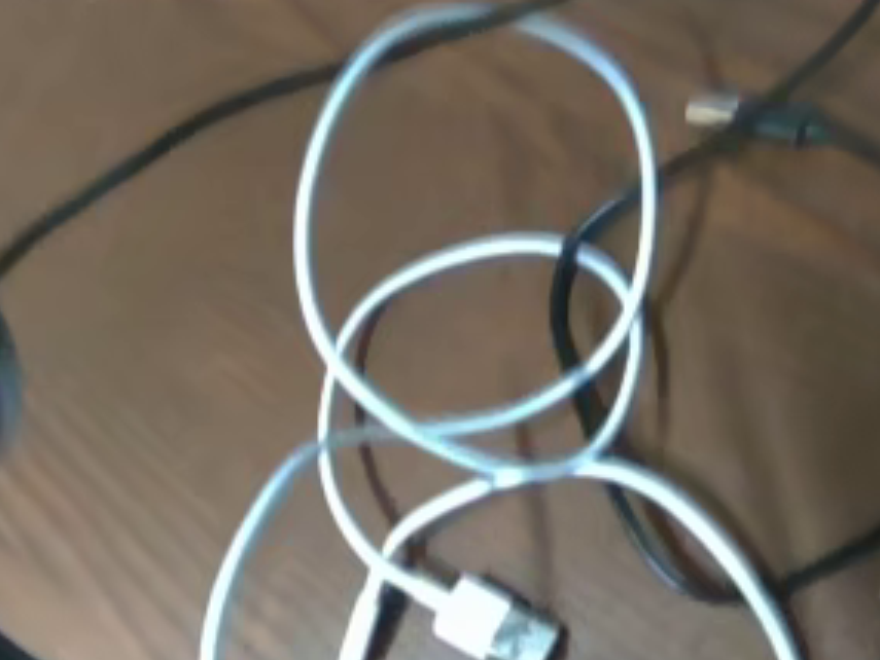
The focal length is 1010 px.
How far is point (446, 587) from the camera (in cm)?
24.2
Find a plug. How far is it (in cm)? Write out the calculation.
Location: (492, 624)
Edges: (445, 601), (553, 655)
Size in the image = √((553 - 445)² + (655 - 601)²) = 121 px
Actual size ≈ 2.8 cm
Depth = focal length × actual size / size in the image = 1010 × 2.8 / 121 = 23.4 cm
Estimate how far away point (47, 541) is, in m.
0.301
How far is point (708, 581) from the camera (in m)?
0.218
